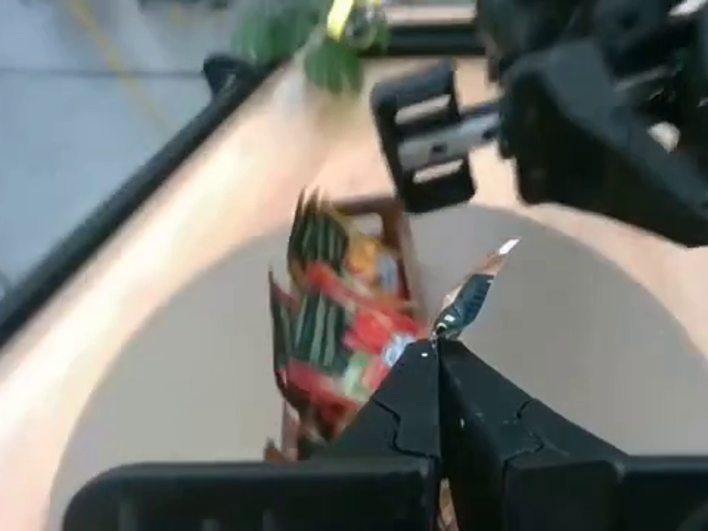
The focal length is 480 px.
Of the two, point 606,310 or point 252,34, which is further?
point 252,34

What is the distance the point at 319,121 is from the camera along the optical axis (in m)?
0.535

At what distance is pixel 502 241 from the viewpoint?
13.99 inches

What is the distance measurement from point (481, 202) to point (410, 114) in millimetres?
223

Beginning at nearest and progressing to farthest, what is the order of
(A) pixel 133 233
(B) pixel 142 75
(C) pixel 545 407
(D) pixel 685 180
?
(C) pixel 545 407
(D) pixel 685 180
(A) pixel 133 233
(B) pixel 142 75

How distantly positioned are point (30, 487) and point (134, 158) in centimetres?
231.0

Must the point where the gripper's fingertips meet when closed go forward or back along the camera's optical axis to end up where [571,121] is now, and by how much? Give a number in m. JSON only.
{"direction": "forward", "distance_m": 0.038}

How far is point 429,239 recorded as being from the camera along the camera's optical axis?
14.56 inches

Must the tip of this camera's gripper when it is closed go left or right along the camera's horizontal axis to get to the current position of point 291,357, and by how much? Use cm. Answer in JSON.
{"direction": "left", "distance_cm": 4.4}

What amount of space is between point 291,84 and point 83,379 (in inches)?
16.96

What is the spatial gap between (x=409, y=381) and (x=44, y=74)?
4.156 meters

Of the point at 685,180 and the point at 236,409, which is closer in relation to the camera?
the point at 685,180

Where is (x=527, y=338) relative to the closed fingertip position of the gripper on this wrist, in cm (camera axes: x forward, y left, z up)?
(18.3, -9.1, -2.5)

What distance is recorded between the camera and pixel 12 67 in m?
3.583

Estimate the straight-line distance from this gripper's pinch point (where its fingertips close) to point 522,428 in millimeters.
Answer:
46

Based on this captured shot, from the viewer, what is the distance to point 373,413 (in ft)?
0.230

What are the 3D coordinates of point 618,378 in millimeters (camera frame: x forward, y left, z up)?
(261, -151, -64)

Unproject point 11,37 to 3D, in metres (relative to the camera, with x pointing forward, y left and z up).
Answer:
(4.127, 2.826, 1.883)

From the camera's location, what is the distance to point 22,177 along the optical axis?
2.389 meters

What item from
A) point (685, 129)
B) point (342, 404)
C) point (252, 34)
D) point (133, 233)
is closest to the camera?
point (685, 129)

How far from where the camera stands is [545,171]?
0.173 meters

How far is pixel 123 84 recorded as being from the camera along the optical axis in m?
3.043

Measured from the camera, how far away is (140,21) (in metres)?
3.918

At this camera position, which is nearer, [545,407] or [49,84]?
[545,407]

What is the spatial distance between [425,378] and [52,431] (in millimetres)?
317

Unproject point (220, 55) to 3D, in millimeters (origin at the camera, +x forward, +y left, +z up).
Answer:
(624, 170, 269)

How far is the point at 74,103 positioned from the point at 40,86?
0.539m
